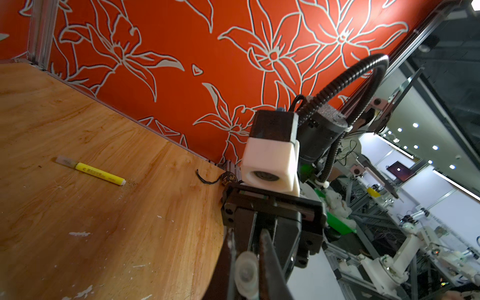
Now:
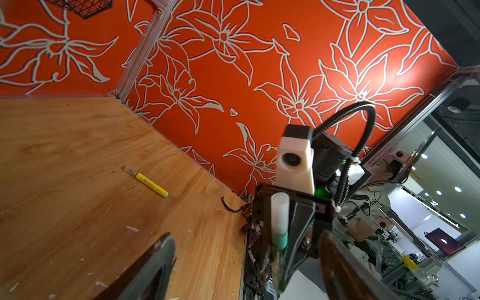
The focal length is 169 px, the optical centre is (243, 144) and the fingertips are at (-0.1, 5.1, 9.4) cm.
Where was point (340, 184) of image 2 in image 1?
[329, 159]
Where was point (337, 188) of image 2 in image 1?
[325, 164]
